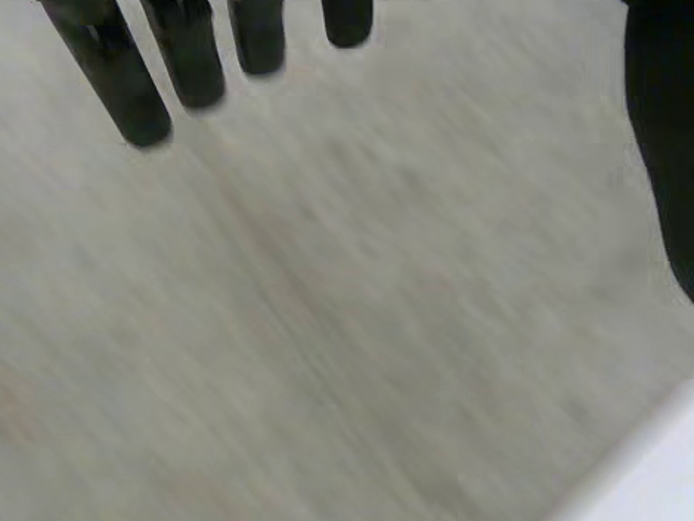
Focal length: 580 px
Report the depth value at pixel (x=637, y=256). Tell me briefly.
27.9 inches, roughly.
Say whether pixel (x=95, y=291) sits closer to the lens than pixel (x=678, y=307) does. (Y/N)
Y.
How long would a straight line from pixel (x=321, y=514) to pixel (x=263, y=136) be? Tell me briefly.
~15.3 inches
What's the range from the camera to pixel (x=263, y=136)? Tell me briefly.
Depth: 24.8 inches.
Ranking pixel (x=208, y=170) and pixel (x=133, y=518) by distance from the camera, which comes out farther? Answer in a sentence.
Pixel (x=208, y=170) is deeper.
What depth does the camera see pixel (x=321, y=514) at? Tell me briefly.
About 21.2 inches.
